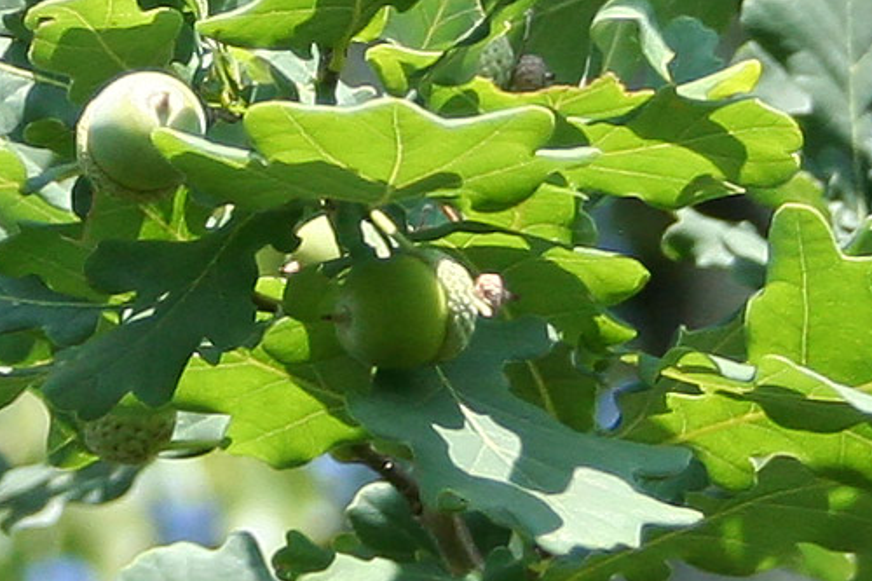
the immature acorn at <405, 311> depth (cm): 52.2
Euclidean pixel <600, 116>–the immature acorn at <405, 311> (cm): 3.9
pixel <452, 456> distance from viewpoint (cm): 50.4
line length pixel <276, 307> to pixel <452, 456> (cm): 5.1
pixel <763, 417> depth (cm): 53.9
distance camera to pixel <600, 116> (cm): 52.0
